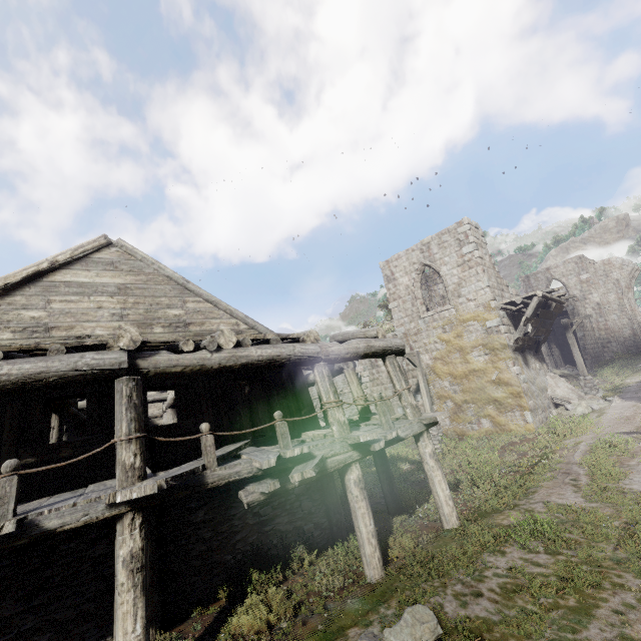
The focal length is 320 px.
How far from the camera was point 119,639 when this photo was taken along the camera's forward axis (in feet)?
14.2

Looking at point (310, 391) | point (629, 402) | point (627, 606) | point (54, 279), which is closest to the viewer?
point (627, 606)

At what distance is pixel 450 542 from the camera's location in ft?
23.1

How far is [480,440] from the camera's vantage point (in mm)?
15609

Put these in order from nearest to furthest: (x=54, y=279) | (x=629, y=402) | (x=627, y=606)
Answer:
(x=627, y=606)
(x=54, y=279)
(x=629, y=402)

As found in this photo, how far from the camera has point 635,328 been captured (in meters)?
29.7

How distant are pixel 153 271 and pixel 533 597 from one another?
34.6ft

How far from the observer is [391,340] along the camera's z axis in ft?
31.1

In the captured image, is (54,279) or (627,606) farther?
(54,279)

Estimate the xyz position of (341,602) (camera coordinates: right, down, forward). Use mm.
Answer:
(387, 5316, 6043)

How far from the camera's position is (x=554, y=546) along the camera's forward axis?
600cm

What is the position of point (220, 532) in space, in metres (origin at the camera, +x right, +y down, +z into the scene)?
(-2.29, 4.87, 7.37)

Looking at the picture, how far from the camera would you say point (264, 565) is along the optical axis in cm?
739

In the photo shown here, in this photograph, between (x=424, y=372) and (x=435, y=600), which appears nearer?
(x=435, y=600)

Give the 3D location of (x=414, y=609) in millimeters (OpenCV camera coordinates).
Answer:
(1348, 4159, 4613)

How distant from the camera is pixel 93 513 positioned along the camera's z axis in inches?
181

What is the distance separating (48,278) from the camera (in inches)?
306

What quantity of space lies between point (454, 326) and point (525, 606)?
1424 cm

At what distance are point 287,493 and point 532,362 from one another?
51.8ft

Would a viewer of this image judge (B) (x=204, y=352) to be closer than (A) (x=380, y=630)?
No

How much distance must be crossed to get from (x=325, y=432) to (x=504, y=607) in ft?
14.7

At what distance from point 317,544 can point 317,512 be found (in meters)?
0.71

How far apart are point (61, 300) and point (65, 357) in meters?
3.28
